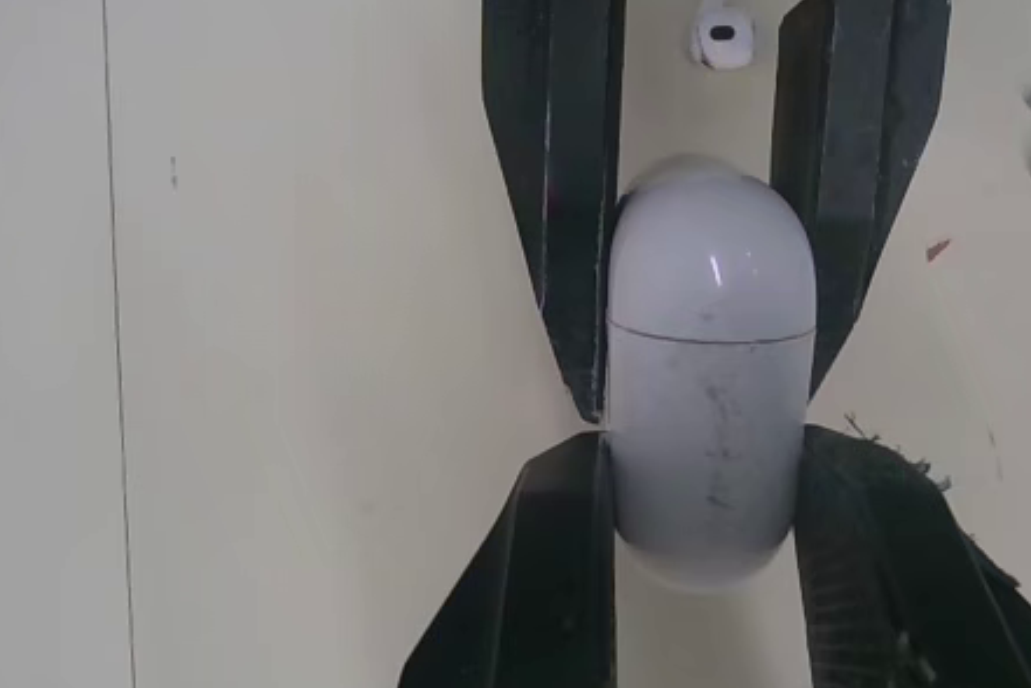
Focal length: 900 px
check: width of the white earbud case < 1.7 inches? Yes.
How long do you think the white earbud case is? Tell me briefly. Somewhere around 1.6 inches.
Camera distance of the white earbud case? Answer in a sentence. Its depth is about 3.2 inches.
